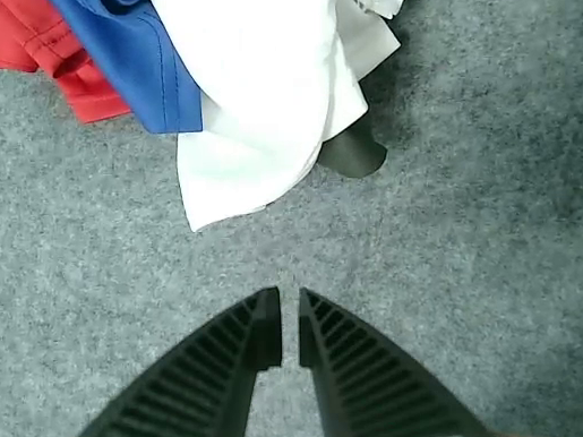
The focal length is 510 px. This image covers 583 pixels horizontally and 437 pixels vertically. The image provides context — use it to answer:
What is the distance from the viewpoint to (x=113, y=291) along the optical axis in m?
0.28

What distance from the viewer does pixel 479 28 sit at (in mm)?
227

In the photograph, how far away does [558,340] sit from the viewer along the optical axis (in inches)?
8.76

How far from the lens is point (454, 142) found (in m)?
0.23

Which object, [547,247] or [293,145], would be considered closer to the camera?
[293,145]

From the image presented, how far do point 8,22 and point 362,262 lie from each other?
0.656 feet

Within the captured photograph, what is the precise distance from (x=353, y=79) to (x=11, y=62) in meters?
0.17

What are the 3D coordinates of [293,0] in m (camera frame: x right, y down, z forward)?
(0.001, -0.075, 0.175)

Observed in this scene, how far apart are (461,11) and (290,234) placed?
130 mm

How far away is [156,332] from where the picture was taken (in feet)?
0.90

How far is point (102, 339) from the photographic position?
11.19 inches

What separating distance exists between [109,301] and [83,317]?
0.062 ft

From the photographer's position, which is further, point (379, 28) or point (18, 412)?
point (18, 412)

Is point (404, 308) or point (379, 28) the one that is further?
point (404, 308)

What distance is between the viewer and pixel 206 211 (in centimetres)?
21.3

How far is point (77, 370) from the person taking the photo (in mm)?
289

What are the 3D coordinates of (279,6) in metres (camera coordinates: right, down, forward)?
(-0.004, -0.073, 0.176)
